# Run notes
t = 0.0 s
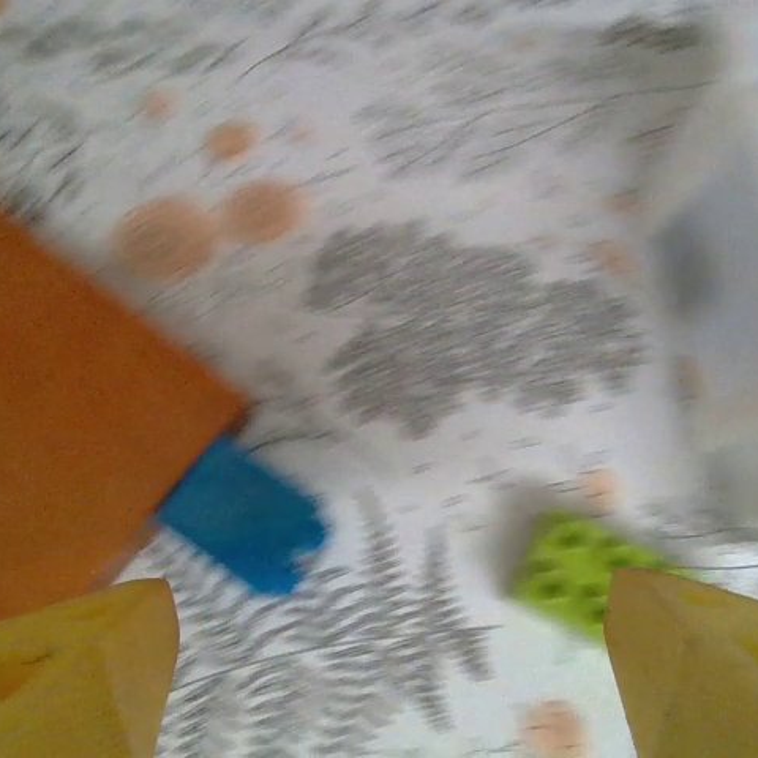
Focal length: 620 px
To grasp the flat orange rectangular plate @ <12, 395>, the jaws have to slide left.
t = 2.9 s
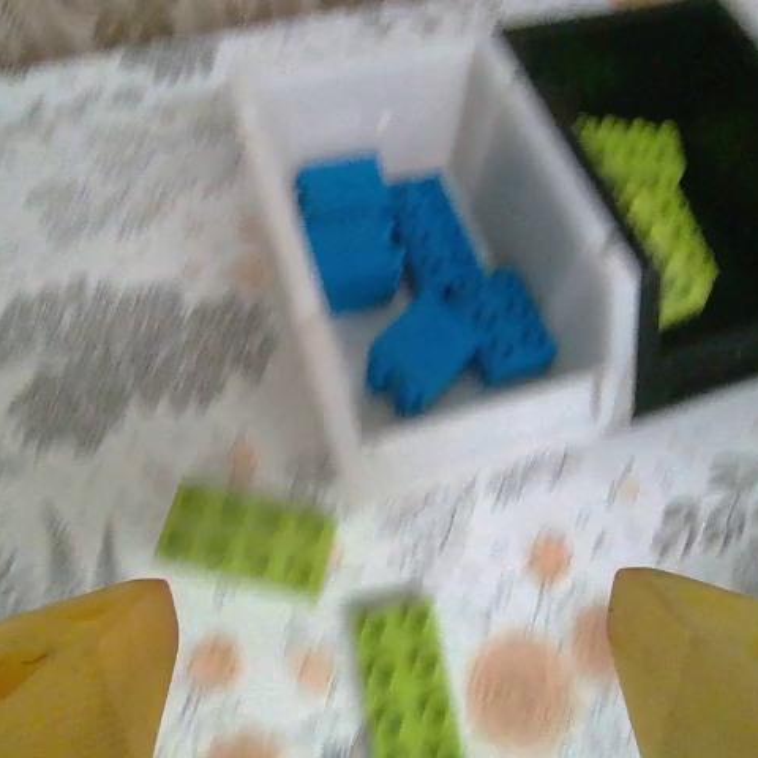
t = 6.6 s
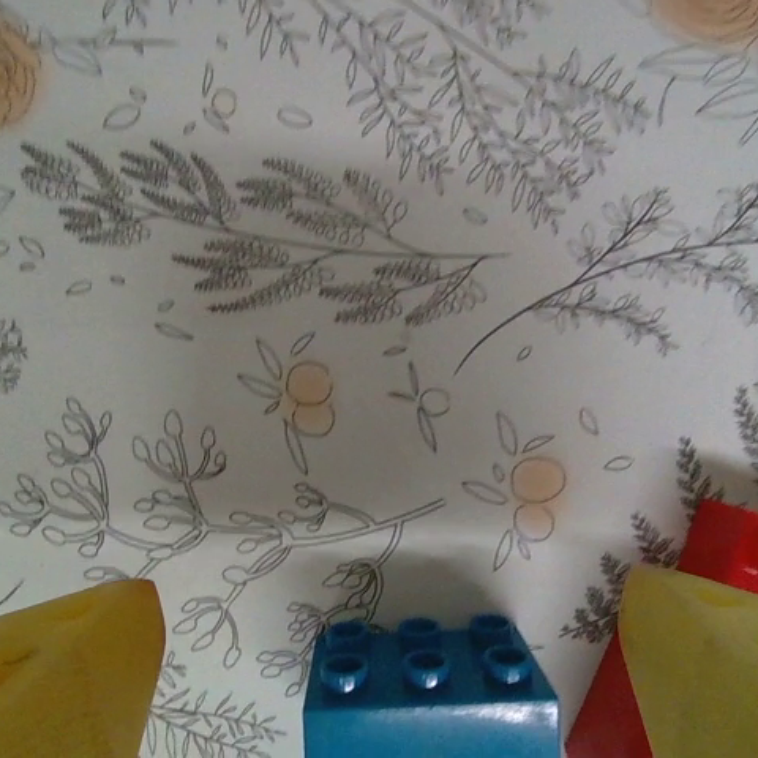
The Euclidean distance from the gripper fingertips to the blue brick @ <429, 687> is 3 centimetres.
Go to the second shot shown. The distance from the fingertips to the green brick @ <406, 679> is 15 centimetres.
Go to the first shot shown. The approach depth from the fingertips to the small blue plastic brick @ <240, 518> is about 7 centimetres.
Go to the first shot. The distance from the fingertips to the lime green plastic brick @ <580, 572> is 11 centimetres.
